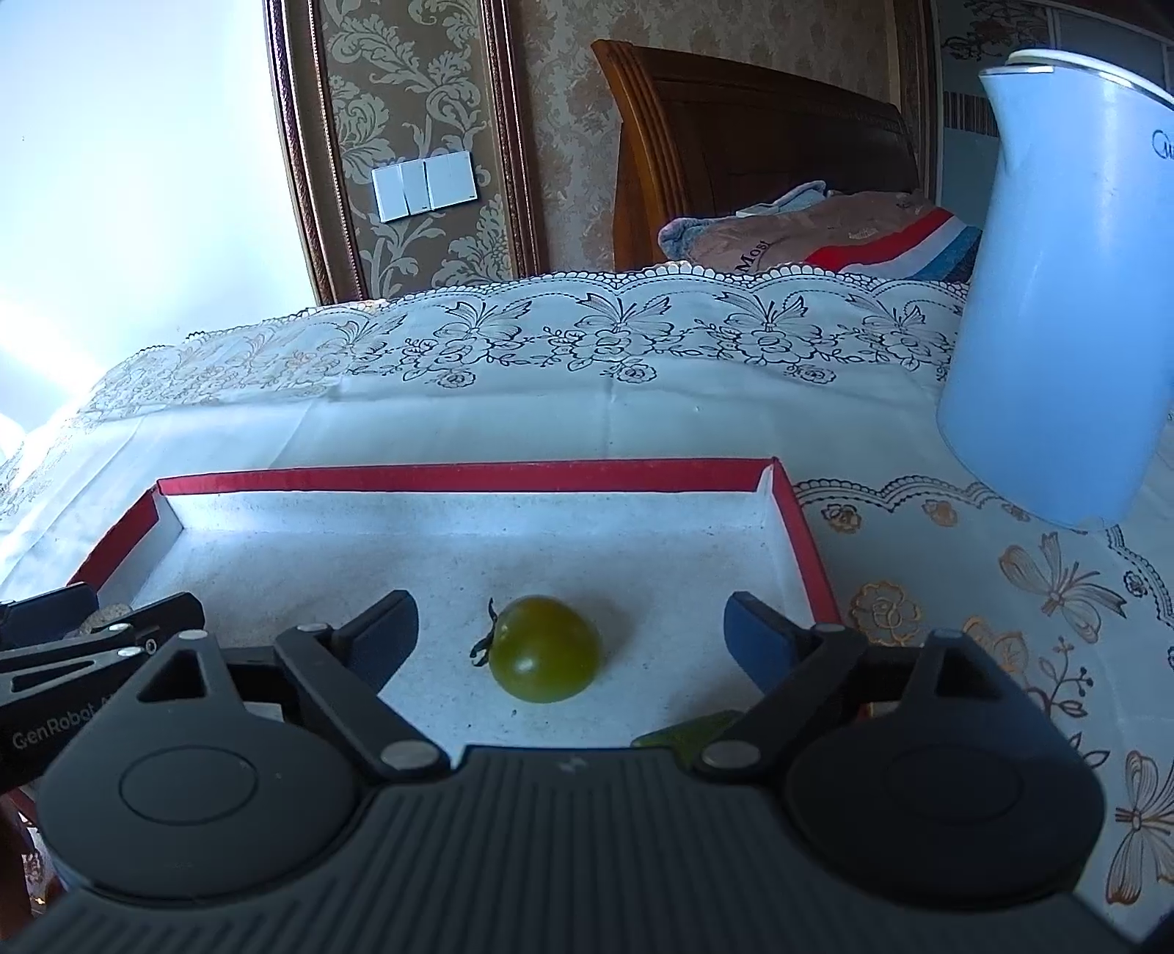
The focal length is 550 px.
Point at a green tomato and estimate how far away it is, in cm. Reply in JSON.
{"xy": [544, 659], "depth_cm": 15.0}
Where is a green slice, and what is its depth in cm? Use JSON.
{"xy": [691, 731], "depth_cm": 12.1}
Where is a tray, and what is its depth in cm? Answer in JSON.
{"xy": [469, 476], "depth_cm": 22.1}
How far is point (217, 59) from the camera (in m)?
0.492
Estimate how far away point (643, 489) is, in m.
0.213
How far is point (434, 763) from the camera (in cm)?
5.5
